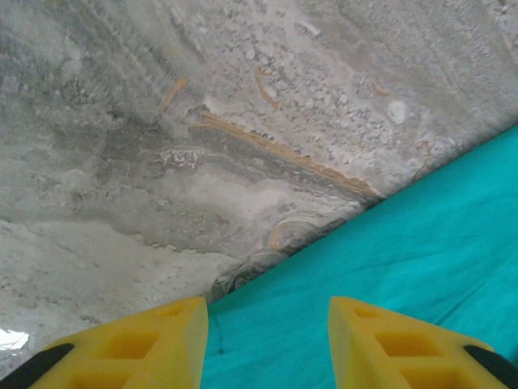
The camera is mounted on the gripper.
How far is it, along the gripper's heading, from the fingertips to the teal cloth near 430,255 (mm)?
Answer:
I'd say 55 millimeters.
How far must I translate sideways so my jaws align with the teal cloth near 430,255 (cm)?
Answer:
7.8 centimeters to the right, approximately.
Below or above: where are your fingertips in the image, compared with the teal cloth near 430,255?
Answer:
The fingertips appear below the teal cloth near 430,255 in the image.
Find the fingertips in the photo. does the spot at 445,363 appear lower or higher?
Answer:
In the photo, the spot at 445,363 appears lower than the fingertips.
